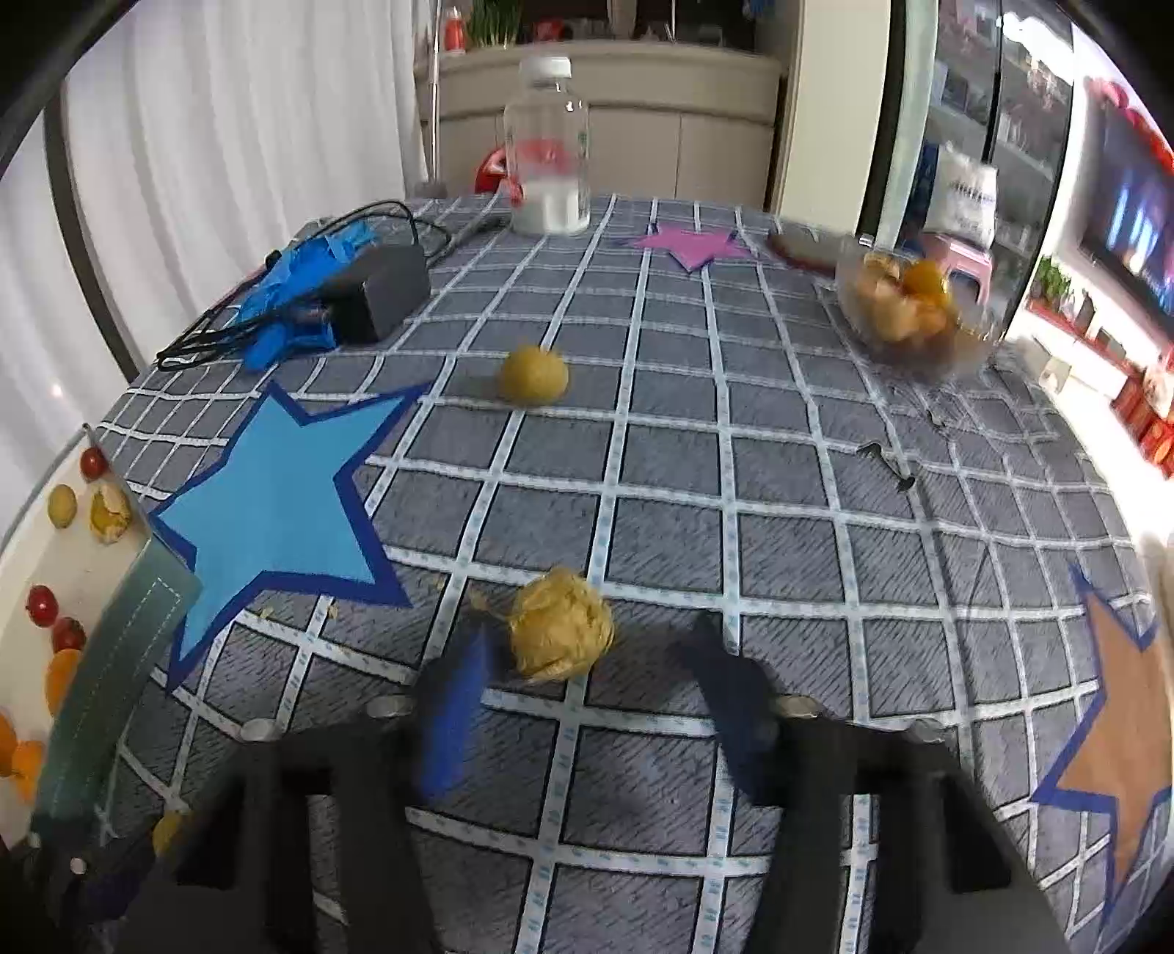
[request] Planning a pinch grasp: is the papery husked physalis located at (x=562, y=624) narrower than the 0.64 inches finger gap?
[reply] no
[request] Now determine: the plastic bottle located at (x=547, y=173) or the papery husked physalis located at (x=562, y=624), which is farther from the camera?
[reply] the plastic bottle
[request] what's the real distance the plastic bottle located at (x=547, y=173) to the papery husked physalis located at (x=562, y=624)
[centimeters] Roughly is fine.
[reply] 34 centimeters
